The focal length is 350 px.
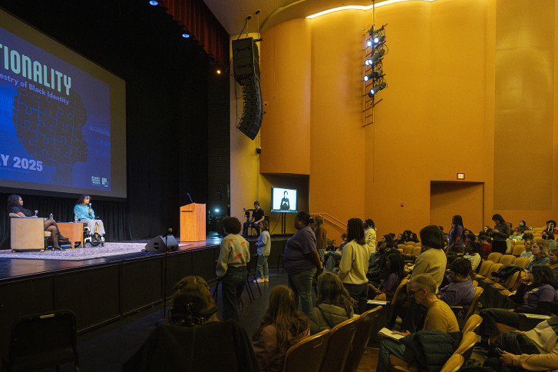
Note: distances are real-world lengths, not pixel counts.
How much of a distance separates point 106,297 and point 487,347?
382 centimetres

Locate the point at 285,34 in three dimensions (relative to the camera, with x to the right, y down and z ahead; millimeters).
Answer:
(147, -4953, 11900)

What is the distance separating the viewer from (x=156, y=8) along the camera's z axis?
25.4 feet

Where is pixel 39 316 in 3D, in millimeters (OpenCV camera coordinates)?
(-1564, 849, 2114)

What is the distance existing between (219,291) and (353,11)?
400 inches

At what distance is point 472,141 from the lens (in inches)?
483

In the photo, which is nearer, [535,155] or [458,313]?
[458,313]

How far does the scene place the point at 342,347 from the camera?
2.31 metres

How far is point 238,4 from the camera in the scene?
9716 millimetres

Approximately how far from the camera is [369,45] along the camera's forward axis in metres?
11.6

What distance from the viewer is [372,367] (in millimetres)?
3125

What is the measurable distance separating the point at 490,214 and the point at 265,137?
7991mm

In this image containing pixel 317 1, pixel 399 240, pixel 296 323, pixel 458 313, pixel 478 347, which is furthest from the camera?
pixel 317 1

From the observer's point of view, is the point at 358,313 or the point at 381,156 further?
the point at 381,156

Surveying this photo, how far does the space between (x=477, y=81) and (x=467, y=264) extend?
37.0ft

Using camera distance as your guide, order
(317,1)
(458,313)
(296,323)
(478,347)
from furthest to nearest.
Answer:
(317,1), (458,313), (478,347), (296,323)

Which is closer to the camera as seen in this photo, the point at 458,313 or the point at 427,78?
the point at 458,313

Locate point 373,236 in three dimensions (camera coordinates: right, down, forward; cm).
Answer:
(178, 98, 681)

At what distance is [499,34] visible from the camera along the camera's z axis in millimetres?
12549

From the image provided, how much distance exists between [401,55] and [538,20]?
4.45 m

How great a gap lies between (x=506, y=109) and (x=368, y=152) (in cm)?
485

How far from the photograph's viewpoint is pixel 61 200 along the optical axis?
7451 millimetres

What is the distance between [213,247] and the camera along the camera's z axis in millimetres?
6780
